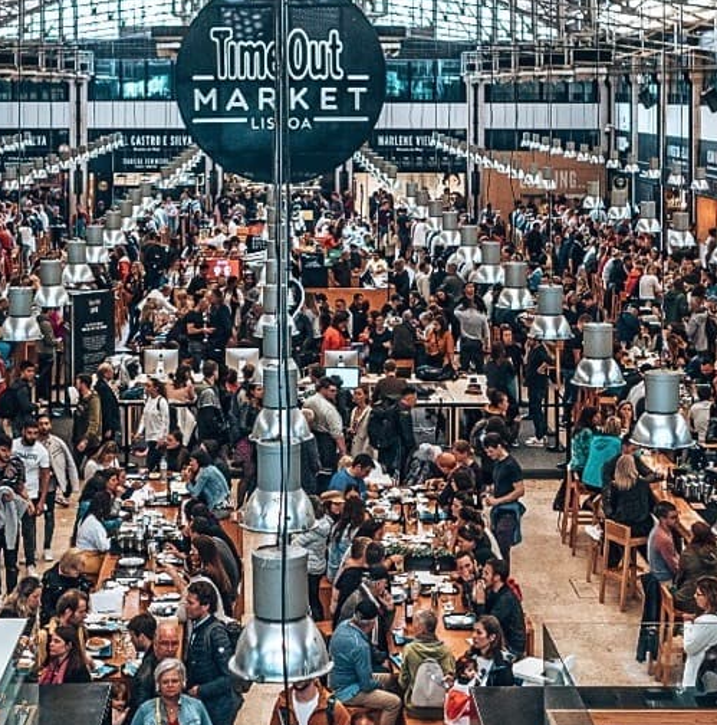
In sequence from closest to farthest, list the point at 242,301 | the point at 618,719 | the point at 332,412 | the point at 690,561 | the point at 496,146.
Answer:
the point at 618,719
the point at 690,561
the point at 332,412
the point at 242,301
the point at 496,146

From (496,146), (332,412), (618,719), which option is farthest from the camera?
(496,146)

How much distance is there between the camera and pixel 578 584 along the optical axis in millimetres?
13045

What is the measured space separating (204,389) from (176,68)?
26.2 feet

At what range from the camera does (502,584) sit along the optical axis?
9290 millimetres

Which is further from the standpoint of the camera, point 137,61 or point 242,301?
point 137,61

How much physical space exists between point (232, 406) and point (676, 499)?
3646 mm

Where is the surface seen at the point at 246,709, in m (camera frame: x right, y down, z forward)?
(-0.61, 1.89, 10.19)

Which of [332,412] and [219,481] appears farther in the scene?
[332,412]

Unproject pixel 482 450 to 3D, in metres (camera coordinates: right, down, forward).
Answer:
(0.88, 0.63, 13.44)

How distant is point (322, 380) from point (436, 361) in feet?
11.4

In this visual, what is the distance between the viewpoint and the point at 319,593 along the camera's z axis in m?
11.0

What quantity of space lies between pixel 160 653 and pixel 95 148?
26.5 metres

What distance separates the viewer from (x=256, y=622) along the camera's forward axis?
5.00 metres

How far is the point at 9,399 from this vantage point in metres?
15.1

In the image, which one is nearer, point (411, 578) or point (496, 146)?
point (411, 578)

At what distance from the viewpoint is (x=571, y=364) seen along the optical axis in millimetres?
19081

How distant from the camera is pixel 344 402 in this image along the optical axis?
50.1 feet

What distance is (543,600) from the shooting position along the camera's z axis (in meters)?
12.7

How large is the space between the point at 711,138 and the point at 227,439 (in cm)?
1979

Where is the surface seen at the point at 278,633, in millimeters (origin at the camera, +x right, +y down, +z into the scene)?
(-212, 716, 4947)

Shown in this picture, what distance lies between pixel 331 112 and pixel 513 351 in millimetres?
10488

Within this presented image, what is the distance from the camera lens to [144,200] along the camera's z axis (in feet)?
90.4
